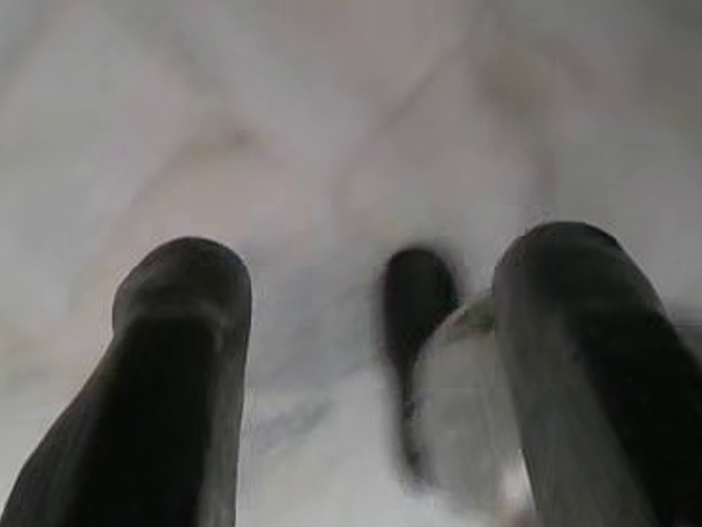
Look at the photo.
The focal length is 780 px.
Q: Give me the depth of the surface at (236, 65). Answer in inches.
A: 23.5
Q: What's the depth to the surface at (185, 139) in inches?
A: 23.7
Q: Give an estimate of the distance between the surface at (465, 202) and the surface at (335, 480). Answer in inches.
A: 9.6
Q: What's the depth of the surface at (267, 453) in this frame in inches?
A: 24.6
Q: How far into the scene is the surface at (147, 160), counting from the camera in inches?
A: 23.7
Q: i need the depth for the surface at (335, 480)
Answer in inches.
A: 24.7
